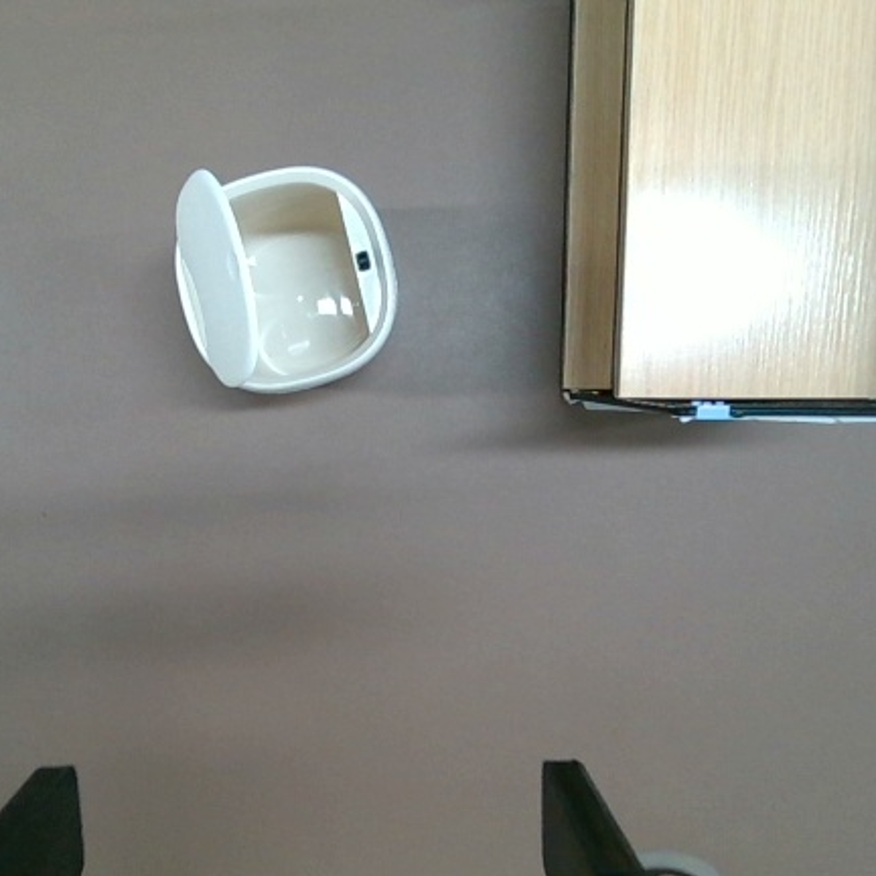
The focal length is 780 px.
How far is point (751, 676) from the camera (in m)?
0.645
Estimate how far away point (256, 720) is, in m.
0.663
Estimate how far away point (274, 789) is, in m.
0.671
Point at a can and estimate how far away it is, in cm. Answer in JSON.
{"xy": [303, 284], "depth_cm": 55.3}
